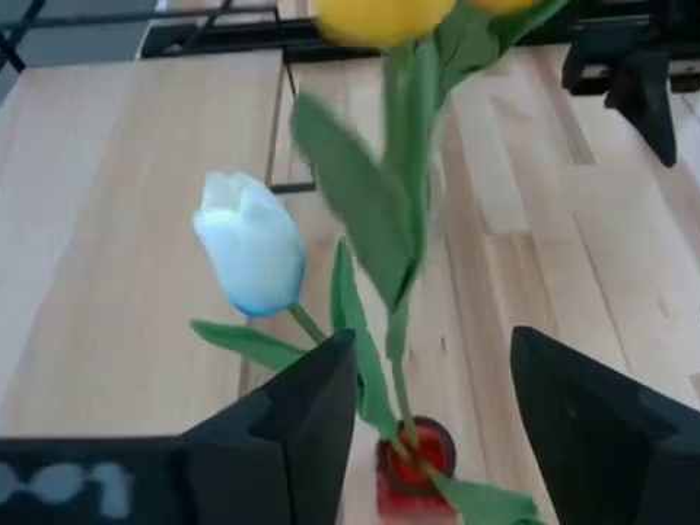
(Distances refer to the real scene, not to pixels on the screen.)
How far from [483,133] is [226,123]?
29.1cm

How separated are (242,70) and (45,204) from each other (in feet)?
0.52

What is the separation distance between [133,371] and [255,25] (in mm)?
543

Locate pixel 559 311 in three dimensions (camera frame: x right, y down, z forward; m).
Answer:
(0.173, 0.040, 0.374)

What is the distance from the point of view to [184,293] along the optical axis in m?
0.25

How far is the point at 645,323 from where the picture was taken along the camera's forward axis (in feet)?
1.18

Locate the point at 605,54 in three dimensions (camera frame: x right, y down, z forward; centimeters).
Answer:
(18.1, -14.7, 31.7)

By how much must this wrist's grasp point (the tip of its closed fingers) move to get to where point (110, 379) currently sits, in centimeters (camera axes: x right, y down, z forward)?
(-12.9, 3.3, 11.6)

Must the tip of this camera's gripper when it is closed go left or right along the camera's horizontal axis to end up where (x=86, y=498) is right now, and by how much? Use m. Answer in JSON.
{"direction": "left", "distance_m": 0.041}

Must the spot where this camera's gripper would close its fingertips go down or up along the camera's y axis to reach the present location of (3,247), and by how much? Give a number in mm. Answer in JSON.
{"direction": "up", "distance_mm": 28}

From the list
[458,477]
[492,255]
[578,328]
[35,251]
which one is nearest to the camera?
[35,251]

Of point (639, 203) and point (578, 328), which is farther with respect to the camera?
point (639, 203)

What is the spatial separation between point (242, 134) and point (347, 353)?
0.25m

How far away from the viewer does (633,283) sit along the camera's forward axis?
0.38m

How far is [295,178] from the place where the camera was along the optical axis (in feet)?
1.61

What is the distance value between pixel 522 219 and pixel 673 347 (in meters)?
0.17

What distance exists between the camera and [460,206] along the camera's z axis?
447mm

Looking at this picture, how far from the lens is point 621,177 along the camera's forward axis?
446 mm

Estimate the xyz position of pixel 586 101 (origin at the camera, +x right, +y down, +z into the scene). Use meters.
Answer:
(0.270, -0.184, 0.515)

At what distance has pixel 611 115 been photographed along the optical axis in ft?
1.63

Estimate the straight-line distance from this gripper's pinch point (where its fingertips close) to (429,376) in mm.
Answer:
262

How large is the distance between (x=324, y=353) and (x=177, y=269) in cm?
18.7

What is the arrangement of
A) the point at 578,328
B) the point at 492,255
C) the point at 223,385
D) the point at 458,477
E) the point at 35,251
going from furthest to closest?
the point at 492,255
the point at 578,328
the point at 458,477
the point at 35,251
the point at 223,385

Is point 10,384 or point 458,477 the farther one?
point 458,477

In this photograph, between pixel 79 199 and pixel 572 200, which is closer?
pixel 79 199

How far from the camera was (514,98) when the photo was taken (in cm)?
52.8

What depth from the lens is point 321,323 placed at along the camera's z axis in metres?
0.40
